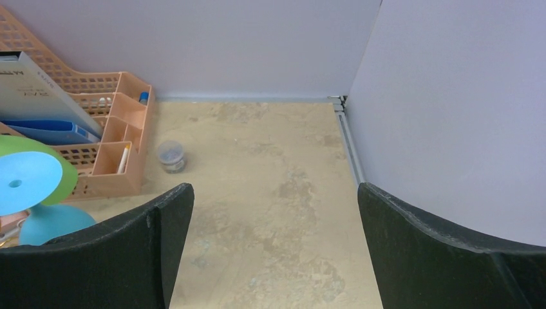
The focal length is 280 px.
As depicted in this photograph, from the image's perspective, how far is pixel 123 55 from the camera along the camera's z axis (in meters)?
0.70

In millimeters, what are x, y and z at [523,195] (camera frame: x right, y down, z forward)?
(276, 41, 311)

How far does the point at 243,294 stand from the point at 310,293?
0.13 metres

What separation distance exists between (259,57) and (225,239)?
1.549 ft

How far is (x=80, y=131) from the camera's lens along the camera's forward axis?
0.54m

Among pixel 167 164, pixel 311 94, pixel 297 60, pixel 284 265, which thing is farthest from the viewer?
pixel 311 94

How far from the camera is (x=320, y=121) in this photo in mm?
799

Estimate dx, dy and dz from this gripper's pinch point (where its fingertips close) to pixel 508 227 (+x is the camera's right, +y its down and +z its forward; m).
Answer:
(0.276, 0.066, 0.179)

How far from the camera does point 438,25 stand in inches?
17.93

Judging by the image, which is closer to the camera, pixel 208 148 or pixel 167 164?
pixel 167 164

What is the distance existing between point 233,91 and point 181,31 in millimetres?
216

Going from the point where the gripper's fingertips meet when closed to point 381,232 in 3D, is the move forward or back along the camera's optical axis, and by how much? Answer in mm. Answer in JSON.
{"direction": "back", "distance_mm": 34}

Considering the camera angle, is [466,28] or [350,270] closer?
[466,28]

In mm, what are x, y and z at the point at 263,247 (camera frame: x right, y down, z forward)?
(-30, 181, 573)

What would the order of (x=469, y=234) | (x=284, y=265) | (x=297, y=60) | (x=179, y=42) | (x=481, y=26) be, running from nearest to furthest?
(x=469, y=234) → (x=481, y=26) → (x=284, y=265) → (x=179, y=42) → (x=297, y=60)

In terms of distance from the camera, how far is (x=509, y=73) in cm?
32.8

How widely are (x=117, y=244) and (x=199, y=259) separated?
20.20 inches

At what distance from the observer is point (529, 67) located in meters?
0.30

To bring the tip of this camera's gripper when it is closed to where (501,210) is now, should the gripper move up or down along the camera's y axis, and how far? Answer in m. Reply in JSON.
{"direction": "down", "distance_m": 0.047}

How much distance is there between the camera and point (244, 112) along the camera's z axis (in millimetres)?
794

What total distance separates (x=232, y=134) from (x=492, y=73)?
55.8 centimetres

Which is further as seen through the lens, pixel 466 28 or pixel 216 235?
pixel 216 235

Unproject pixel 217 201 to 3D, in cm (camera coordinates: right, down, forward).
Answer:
(-13.6, 9.4, 62.6)

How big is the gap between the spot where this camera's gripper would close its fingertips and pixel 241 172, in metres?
0.54

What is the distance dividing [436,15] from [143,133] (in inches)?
25.68

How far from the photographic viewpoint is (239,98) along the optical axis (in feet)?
2.71

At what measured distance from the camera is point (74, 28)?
63.1 centimetres
